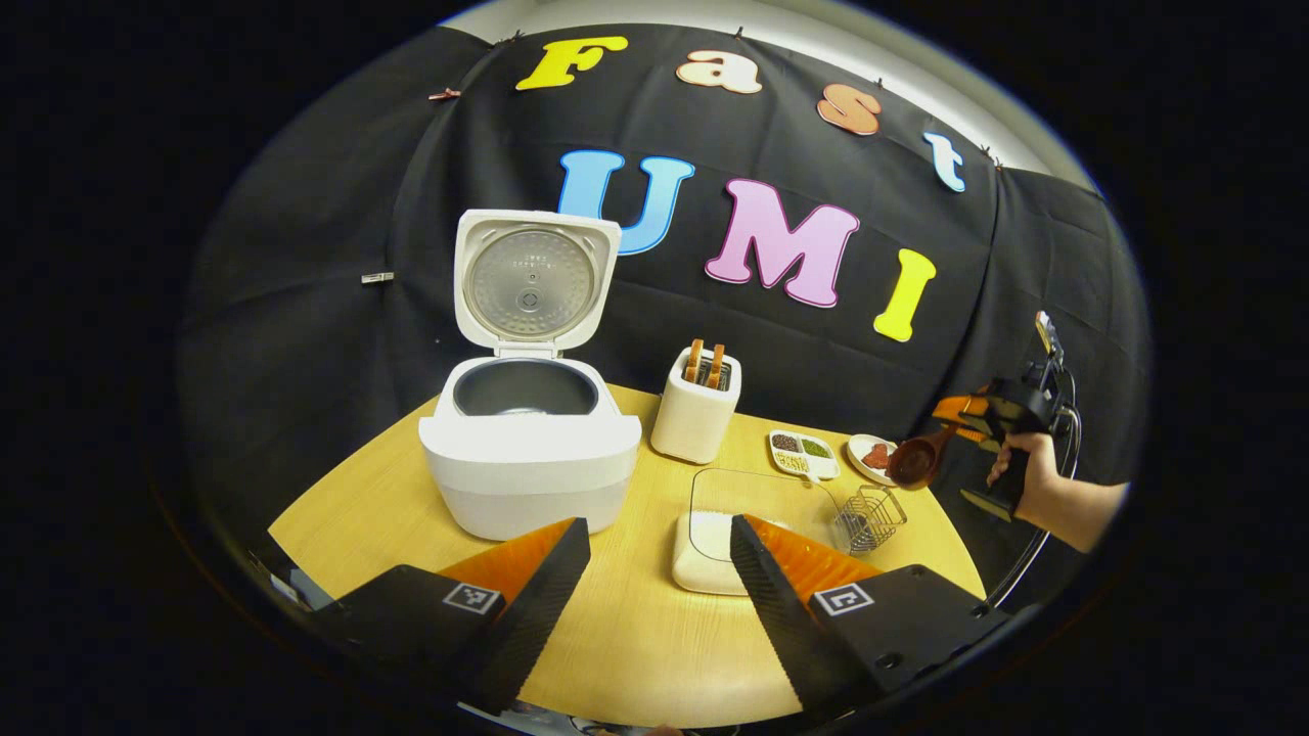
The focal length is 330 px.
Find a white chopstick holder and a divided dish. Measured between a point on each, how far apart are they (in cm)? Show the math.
White chopstick holder: pixel (698, 416), depth ≈ 51.6 cm
Divided dish: pixel (803, 453), depth ≈ 62.1 cm
Offset in the image plane ≈ 26.3 cm
Depth offset = 62.1 - 51.6 = 10.5 cm
Total distance = sqrt(offset in the image plane^2 + depth offset^2) = sqrt(26.3^2 + 10.5^2) = 28.3 cm
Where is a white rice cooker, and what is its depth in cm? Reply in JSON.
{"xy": [528, 459], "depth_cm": 24.8}
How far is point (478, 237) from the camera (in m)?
0.37
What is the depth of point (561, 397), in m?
0.49
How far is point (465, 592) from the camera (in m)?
0.06
